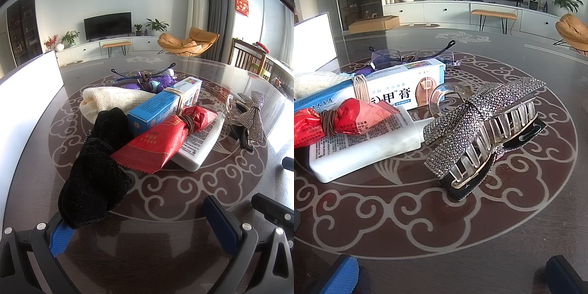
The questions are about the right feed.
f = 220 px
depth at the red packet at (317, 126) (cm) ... 14.9
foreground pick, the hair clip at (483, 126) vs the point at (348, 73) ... hair clip at (483, 126)
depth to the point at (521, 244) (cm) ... 11.3
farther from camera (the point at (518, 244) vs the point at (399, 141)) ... point at (399, 141)
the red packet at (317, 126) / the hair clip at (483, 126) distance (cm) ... 11.9
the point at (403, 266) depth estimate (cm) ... 10.7
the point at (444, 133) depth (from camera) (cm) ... 12.7
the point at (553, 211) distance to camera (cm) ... 12.8
